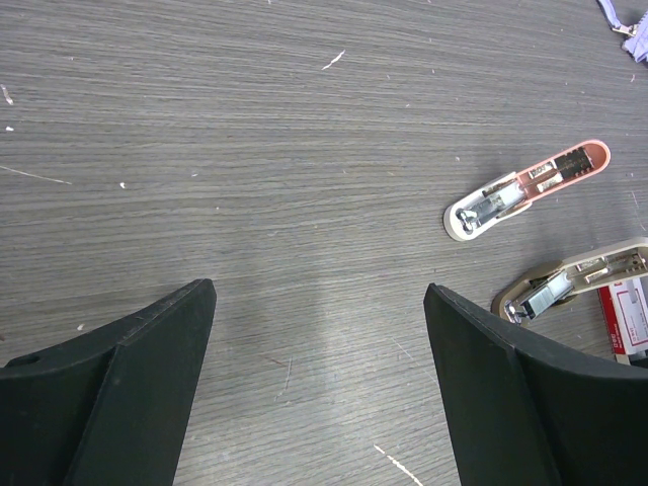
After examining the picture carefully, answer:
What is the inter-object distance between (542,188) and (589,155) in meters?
0.035

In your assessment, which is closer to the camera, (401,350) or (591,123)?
(401,350)

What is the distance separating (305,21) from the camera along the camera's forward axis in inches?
10.45

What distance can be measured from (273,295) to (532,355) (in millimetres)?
160

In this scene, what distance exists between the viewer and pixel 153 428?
97mm

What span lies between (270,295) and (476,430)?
0.141 m

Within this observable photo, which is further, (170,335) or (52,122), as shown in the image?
(52,122)

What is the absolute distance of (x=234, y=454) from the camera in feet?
0.655

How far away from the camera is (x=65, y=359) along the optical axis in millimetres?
73

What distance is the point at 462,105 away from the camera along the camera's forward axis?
1.004 ft

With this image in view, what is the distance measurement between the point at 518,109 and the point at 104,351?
35.2 cm

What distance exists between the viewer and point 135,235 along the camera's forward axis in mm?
201

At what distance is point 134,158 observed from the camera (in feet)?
0.683

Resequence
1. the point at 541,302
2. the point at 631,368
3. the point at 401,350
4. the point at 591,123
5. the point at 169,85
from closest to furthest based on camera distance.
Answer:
the point at 631,368 < the point at 169,85 < the point at 401,350 < the point at 541,302 < the point at 591,123

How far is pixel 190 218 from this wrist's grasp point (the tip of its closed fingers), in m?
0.100

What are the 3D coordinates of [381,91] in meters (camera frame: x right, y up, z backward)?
(0.040, 0.108, -0.279)

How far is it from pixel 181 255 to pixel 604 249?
0.892 feet

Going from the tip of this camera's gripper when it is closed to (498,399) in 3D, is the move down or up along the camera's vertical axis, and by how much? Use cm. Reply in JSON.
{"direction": "down", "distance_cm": 1.8}

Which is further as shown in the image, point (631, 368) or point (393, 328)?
point (393, 328)

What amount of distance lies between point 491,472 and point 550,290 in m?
0.218

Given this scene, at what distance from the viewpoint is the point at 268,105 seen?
9.59 inches

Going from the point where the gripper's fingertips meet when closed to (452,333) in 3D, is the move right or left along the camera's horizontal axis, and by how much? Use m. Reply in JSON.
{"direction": "right", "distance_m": 0.041}

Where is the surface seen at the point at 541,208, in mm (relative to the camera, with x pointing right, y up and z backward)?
(175, 29, -317)

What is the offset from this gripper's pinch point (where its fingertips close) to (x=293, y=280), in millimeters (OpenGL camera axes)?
(-16, -4, -79)

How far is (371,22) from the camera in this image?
0.287m

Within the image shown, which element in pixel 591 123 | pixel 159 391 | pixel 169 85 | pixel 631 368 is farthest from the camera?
pixel 591 123

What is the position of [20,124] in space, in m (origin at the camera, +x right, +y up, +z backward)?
(-0.148, 0.059, -0.191)
